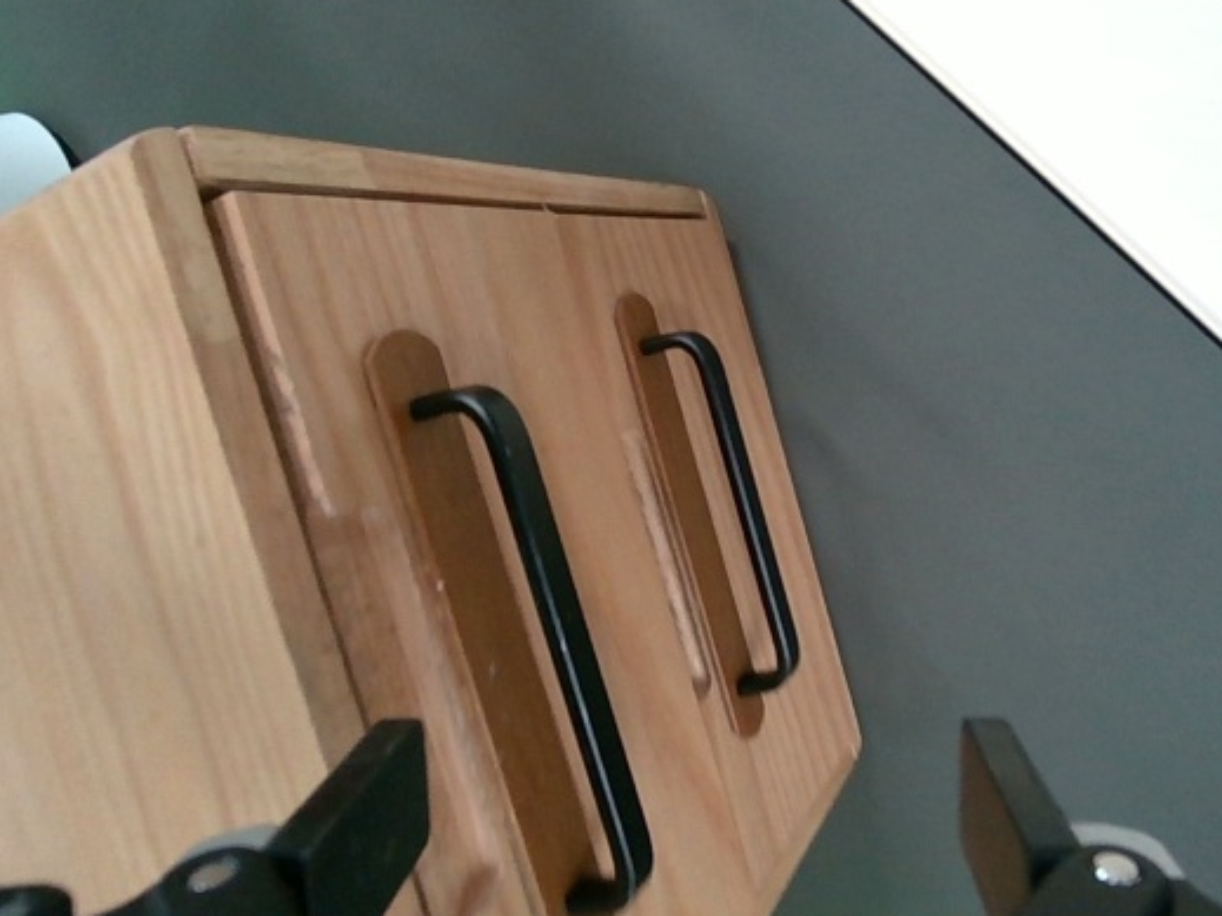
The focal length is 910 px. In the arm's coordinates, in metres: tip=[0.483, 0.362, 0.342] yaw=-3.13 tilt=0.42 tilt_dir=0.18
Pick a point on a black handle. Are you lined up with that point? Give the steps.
Black handle: pixel (566, 629)
Where the gripper would land: (1000, 395)
Error right in the image ≈ -0.087 m
Error up in the image ≈ -0.032 m
Image right, in the arm's axes = (cos(yaw), sin(yaw)) = (cos(-3.13), sin(-3.13)) = (-1.000, -0.012)
Image up, in the arm's axes = (-sin(yaw), cos(yaw)) = (0.012, -1.000)
Move = error right × image right + error up × image up = -0.087 × (-1.000, -0.012) + (-0.032) × (0.012, -1.000) = (0.087, 0.033) m
Target = tip + move = (0.483, 0.362) + (0.087, 0.033) = (0.570, 0.395) m
Distance to move = √(0.087² + 0.033²) = 0.093 m
Lined up (within 0.02 m)? 0.093 ≥ 0.02, so no
